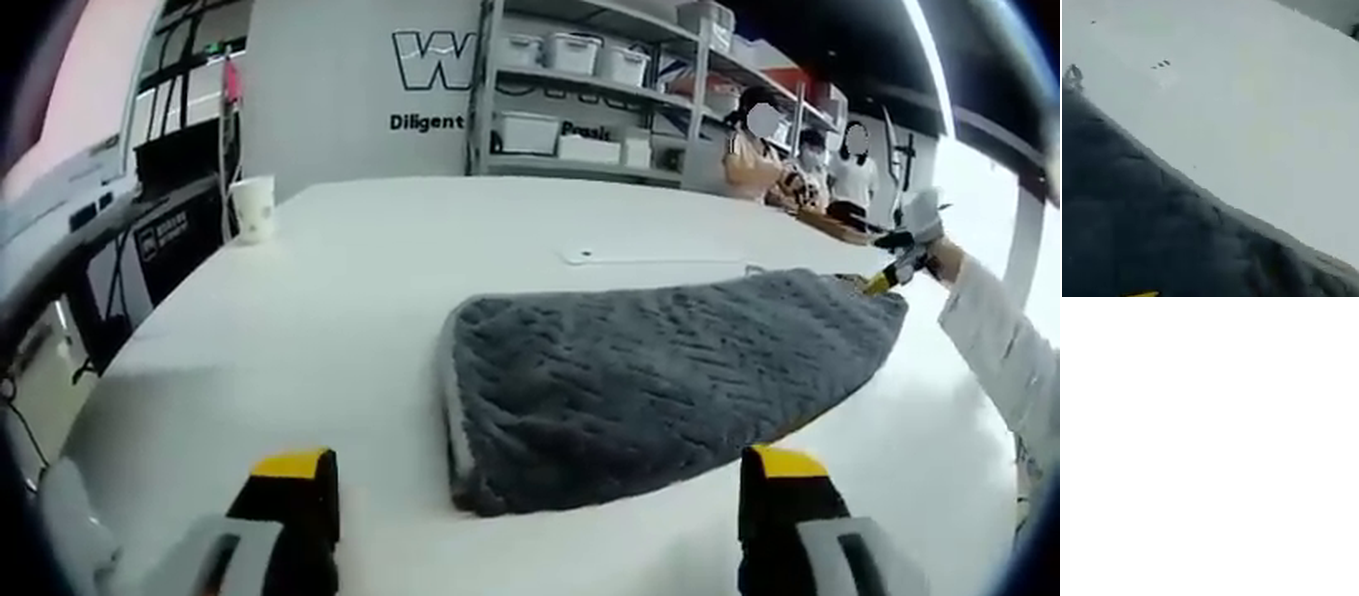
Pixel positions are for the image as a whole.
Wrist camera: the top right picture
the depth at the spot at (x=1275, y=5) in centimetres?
67.9 cm
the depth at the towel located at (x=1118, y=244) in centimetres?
14.9 cm
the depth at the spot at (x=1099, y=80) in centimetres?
28.4 cm
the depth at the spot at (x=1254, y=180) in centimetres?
21.8 cm
